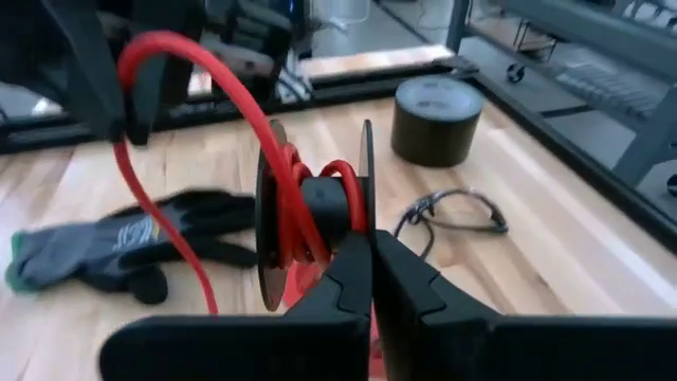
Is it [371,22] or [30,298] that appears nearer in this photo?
[30,298]

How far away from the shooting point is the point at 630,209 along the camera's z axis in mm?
369

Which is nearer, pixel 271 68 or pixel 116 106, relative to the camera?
pixel 116 106

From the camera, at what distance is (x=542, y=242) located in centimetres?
35.0

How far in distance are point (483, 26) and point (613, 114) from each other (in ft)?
2.878

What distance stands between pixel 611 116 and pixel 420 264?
1491 millimetres

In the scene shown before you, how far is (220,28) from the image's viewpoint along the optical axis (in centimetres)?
18.1

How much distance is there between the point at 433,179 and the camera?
42.3cm

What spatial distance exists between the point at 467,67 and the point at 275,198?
0.595 m

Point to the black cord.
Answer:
(450, 216)

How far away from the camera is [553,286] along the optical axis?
31.3cm

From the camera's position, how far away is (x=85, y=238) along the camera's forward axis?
0.337 meters

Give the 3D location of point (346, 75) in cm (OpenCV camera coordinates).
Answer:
(1.6, -19.5, 59.5)

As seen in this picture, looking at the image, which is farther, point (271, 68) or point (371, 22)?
point (371, 22)

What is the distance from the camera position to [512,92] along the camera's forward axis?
86.94 inches

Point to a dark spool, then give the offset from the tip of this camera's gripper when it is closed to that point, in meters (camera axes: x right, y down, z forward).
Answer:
(331, 205), offset (-0.012, -0.013, 0.001)

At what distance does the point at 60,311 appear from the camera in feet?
0.983

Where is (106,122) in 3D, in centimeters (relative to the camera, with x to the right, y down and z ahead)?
(-7.6, -2.1, 11.1)

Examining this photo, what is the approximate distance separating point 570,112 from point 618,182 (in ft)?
6.571
